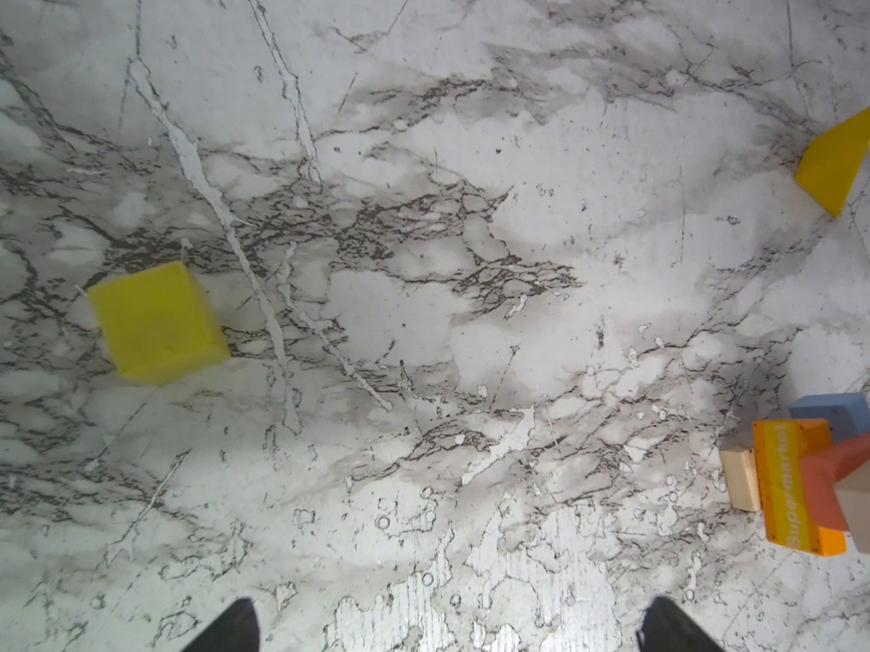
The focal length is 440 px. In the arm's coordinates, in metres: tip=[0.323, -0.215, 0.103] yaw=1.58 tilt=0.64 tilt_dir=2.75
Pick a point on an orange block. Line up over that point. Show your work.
Orange block: at (788, 481)
Spot straight below the gripper: (379, 529)
Error right in the picture ~ 0.191 m
Error up in the picture ~ 0.016 m
Picture right, in the arm's axes = (cos(yaw), sin(yaw)) = (cos(1.58), sin(1.58)) = (-0.009, 1.000)
Picture up, in the arm's axes = (-sin(yaw), cos(yaw)) = (-1.000, -0.009)
Move = error right * picture right + error up * picture up = 0.191 * (-0.009, 1.000) + 0.016 * (-1.000, -0.009) = (-0.018, 0.191) m
New position = tip + move = (0.323, -0.215) + (-0.018, 0.191) = (0.305, -0.024) m
Distance to move = sqrt((-0.018)**2 + 0.191**2) = 0.192 m
Already lined up (within 0.02 m)? 0.192 >= 0.02, so no
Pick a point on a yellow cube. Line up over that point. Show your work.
Yellow cube: at (155, 324)
Spot straight below the gripper: (379, 529)
Error right in the picture ~ -0.080 m
Error up in the picture ~ 0.073 m
Picture right, in the arm's axes = (cos(yaw), sin(yaw)) = (cos(1.58), sin(1.58)) = (-0.009, 1.000)
Picture up, in the arm's axes = (-sin(yaw), cos(yaw)) = (-1.000, -0.009)
Move = error right * picture right + error up * picture up = -0.080 * (-0.009, 1.000) + 0.073 * (-1.000, -0.009) = (-0.072, -0.081) m
New position = tip + move = (0.323, -0.215) + (-0.072, -0.081) = (0.251, -0.296) m
Distance to move = sqrt((-0.072)**2 + (-0.081)**2) = 0.108 m
Already lined up (within 0.02 m)? 0.108 >= 0.02, so no
